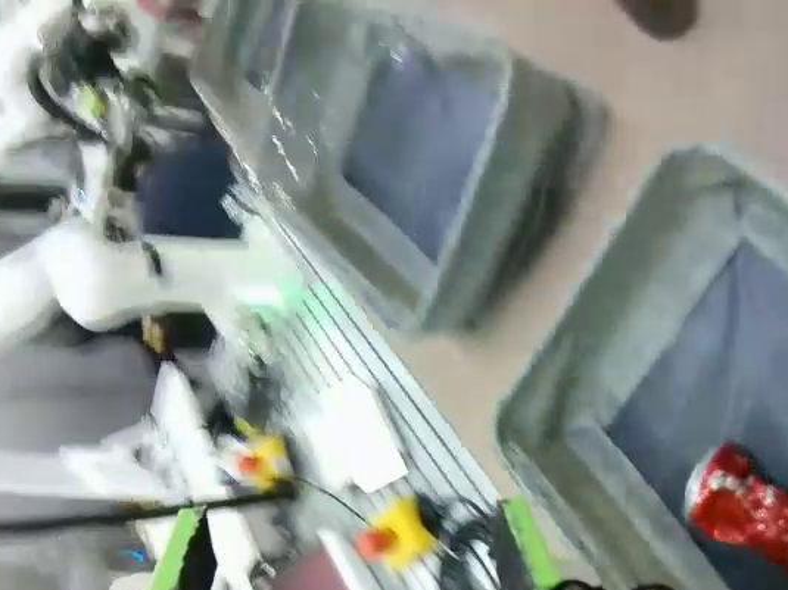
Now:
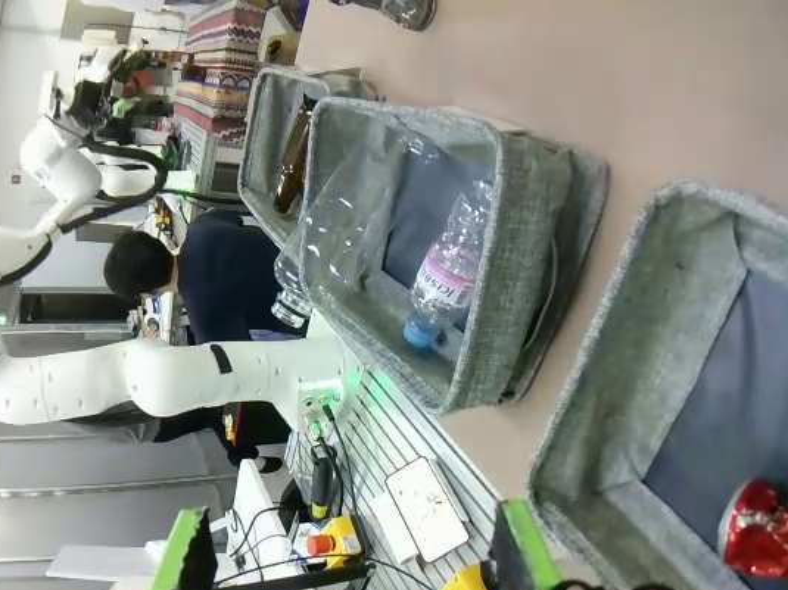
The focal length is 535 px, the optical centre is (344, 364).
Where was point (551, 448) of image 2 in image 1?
[523, 388]
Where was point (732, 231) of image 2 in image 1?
[732, 201]
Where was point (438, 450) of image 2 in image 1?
[377, 375]
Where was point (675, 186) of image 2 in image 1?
[695, 145]
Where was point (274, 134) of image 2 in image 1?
[238, 27]
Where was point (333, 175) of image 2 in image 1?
[303, 72]
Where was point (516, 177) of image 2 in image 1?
[521, 102]
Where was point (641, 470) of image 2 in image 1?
[604, 418]
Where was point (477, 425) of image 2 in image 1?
[431, 353]
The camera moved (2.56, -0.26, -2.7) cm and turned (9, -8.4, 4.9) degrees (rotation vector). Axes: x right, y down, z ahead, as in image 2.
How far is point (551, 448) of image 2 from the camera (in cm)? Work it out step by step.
Match in image 1: (523, 388)
Lens distortion: too large to triangulate
Depth by eye ~ 30.9 cm
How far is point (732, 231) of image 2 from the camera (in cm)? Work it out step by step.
Match in image 1: (732, 201)
Lens distortion: too large to triangulate
Depth by eye ~ 24.3 cm
